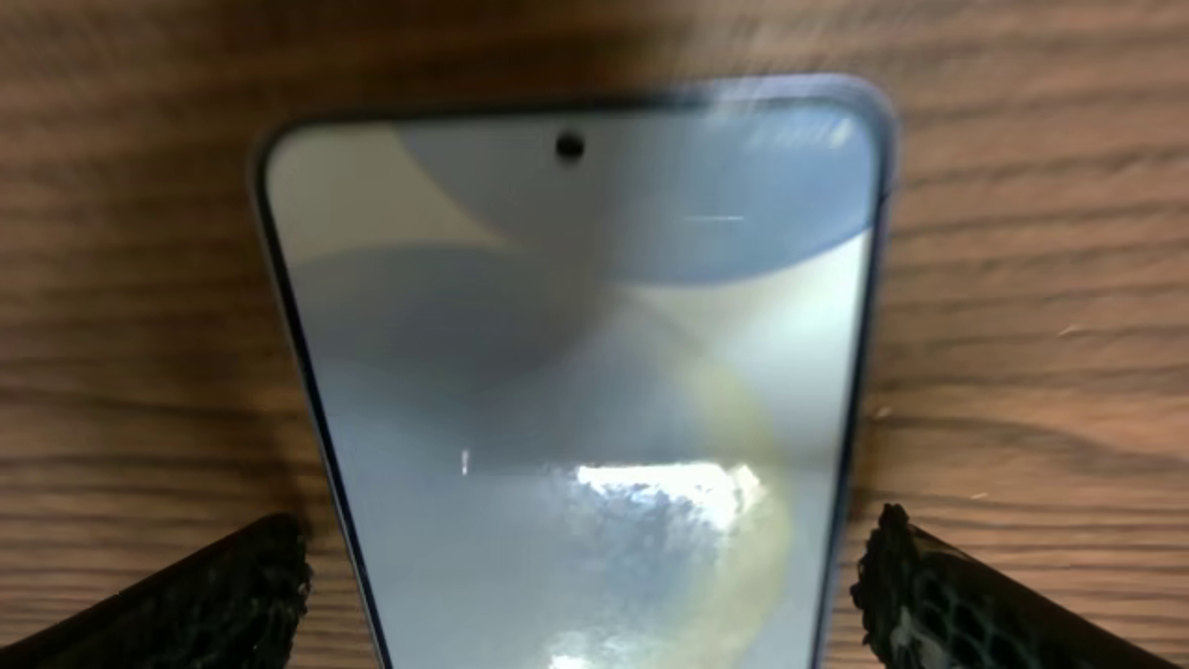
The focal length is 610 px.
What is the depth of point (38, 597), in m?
0.104
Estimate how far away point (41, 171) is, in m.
0.076
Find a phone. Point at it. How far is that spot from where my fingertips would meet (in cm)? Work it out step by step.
Where the fingertips would meet: at (589, 549), depth ≈ 9.5 cm
Phone: at (576, 272), depth ≈ 8.4 cm
Ahead = object depth - fingertip depth = 8.4 - 9.5 = -1.1 cm
Right of the fingertips ≈ -0.2 cm
Down from the fingertips ≈ -4.3 cm
Straight-line distance = sqrt(ahead^2 + right^2 + down^2) = sqrt((-1.1)^2 + (-0.2)^2 + (-4.3)^2) = 4.4 cm
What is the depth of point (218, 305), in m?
0.084
